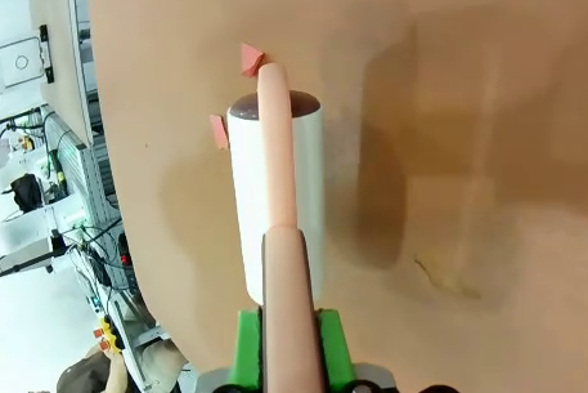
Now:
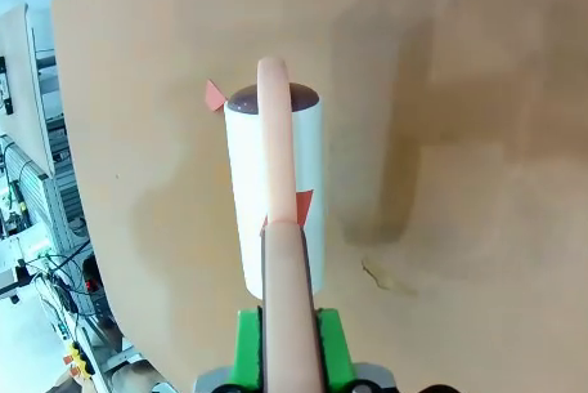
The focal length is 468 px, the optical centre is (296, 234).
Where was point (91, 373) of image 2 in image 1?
[121, 347]
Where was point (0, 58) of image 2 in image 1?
[42, 26]
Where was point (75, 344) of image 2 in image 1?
[106, 318]
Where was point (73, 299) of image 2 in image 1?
[107, 272]
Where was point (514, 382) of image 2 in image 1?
out of view
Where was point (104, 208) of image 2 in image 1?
[134, 179]
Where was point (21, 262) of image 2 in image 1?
[55, 232]
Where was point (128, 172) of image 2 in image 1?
[158, 140]
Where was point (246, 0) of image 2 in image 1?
out of view
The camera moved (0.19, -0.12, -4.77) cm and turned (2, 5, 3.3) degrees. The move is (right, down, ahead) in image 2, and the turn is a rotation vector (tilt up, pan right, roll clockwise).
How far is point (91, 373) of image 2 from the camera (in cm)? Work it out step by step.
Match in image 1: (121, 347)
Lens distortion: too large to triangulate
Depth ~ 181.2 cm
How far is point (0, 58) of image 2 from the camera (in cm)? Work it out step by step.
Match in image 1: (42, 26)
Lens distortion: too large to triangulate
Depth ~ 162.4 cm
